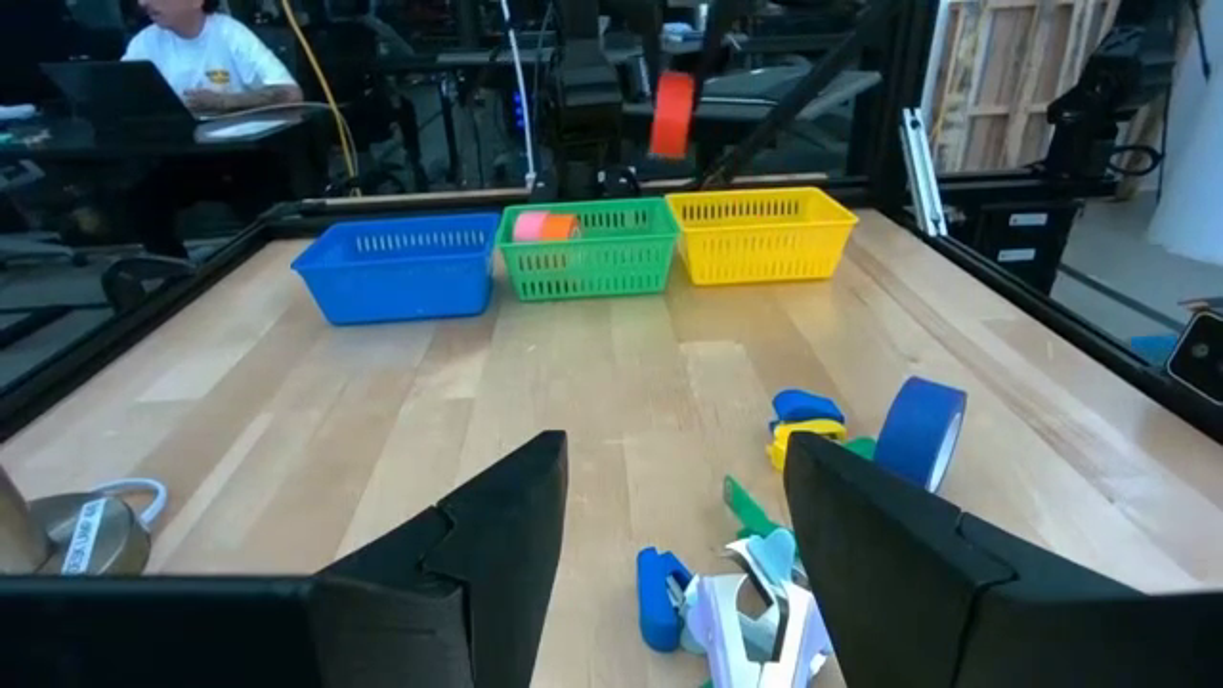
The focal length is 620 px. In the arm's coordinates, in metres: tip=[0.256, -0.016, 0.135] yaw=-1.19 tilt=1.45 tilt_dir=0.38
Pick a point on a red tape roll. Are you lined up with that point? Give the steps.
Red tape roll: pixel (677, 86)
Going straight down, the gripper lands: below the picture
Gap right in the picture ~ 0.034 m
Gap up in the picture ~ 0.396 m
Picture right, in the arm's axes = (cos(yaw), sin(yaw)) = (cos(-1.19), sin(-1.19)) = (0.372, -0.928)
Picture up, in the arm's axes = (-sin(yaw), cos(yaw)) = (0.928, 0.372)
Move = gap right * picture right + gap up * picture up = 0.034 * (0.372, -0.928) + 0.396 * (0.928, 0.372) = (0.380, 0.116) m
Goal = tip + move = (0.256, -0.016) + (0.380, 0.116) = (0.636, 0.100) m
Distance to move = sqrt(0.380**2 + 0.116**2) = 0.397 m
Lined up (within 0.02 m)? 0.397 >= 0.02, so no
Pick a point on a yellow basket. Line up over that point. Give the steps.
Yellow basket: pixel (767, 236)
Going straight down, the gripper lands: below the picture
Gap right in the picture ~ 0.113 m
Gap up in the picture ~ 0.416 m
Picture right, in the arm's axes = (cos(yaw), sin(yaw)) = (cos(-1.19), sin(-1.19)) = (0.372, -0.928)
Picture up, in the arm's axes = (-sin(yaw), cos(yaw)) = (0.928, 0.372)
Move = gap right * picture right + gap up * picture up = 0.113 * (0.372, -0.928) + 0.416 * (0.928, 0.372) = (0.428, 0.050) m
Goal = tip + move = (0.256, -0.016) + (0.428, 0.050) = (0.684, 0.034) m
Distance to move = sqrt(0.428**2 + 0.050**2) = 0.431 m
Lined up to begin with (within 0.02 m)? 0.431 >= 0.02, so no
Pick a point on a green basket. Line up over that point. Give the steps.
Green basket: pixel (608, 264)
Going straight down, the gripper lands: below the picture
Gap right in the picture ~ -0.019 m
Gap up in the picture ~ 0.396 m
Picture right, in the arm's axes = (cos(yaw), sin(yaw)) = (cos(-1.19), sin(-1.19)) = (0.372, -0.928)
Picture up, in the arm's axes = (-sin(yaw), cos(yaw)) = (0.928, 0.372)
Move = gap right * picture right + gap up * picture up = -0.019 * (0.372, -0.928) + 0.396 * (0.928, 0.372) = (0.360, 0.165) m
Goal = tip + move = (0.256, -0.016) + (0.360, 0.165) = (0.616, 0.149) m
Distance to move = sqrt(0.360**2 + 0.165**2) = 0.396 m
Lined up to begin with (within 0.02 m)? 0.396 >= 0.02, so no
